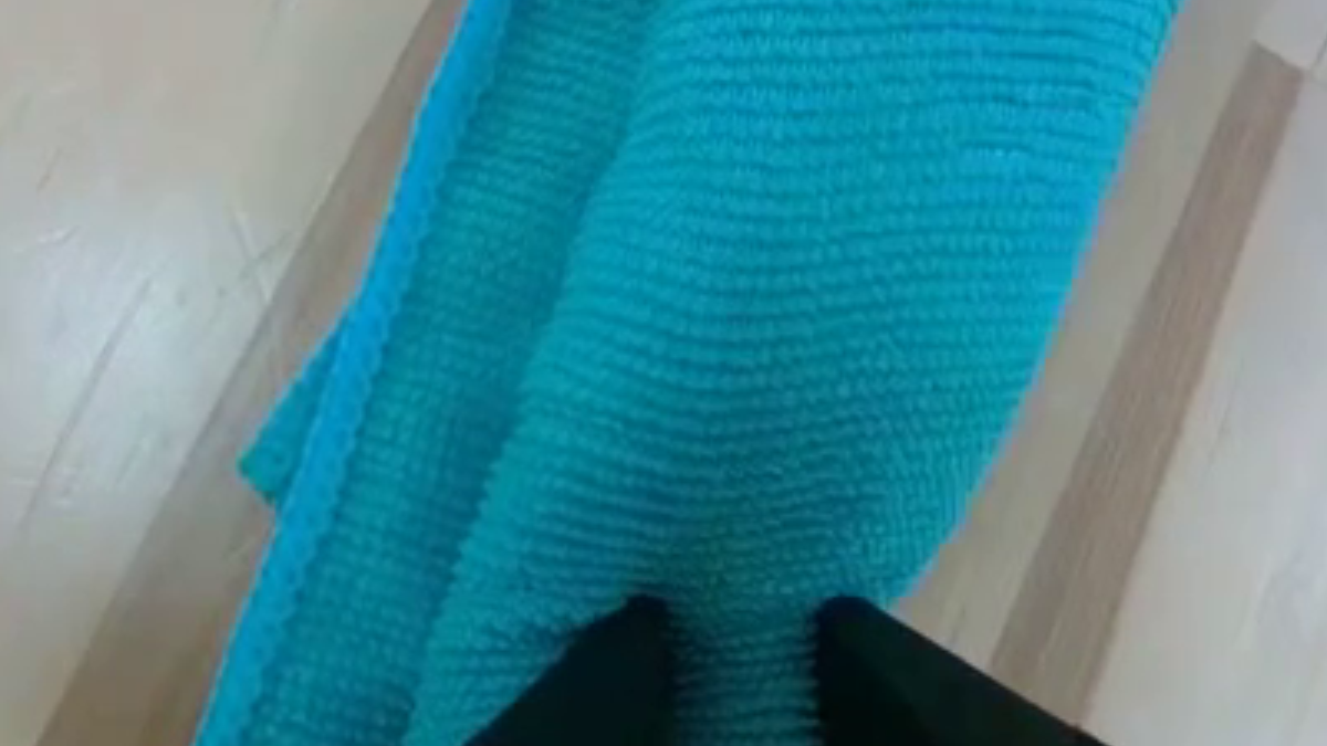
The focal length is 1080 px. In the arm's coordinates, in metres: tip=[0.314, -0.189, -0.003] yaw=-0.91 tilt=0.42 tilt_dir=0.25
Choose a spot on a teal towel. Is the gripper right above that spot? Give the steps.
Teal towel: at (661, 386)
Where the gripper would land: (728, 649)
Error right in the image ≈ -0.008 m
Error up in the image ≈ 0.025 m
Image right, in the arm's axes = (cos(yaw), sin(yaw)) = (cos(-0.91), sin(-0.91)) = (0.614, -0.790)
Image up, in the arm's axes = (-sin(yaw), cos(yaw)) = (0.790, 0.614)
Move = error right * image right + error up * image up = -0.008 * (0.614, -0.790) + 0.025 * (0.790, 0.614) = (0.015, 0.022) m
Goal = tip + move = (0.314, -0.189) + (0.015, 0.022) = (0.329, -0.167) m
Length of the move = sqrt(0.015^2 + 0.022^2) = 0.027 m
Lined up (within 0.02 m)? 0.027 >= 0.02, so no
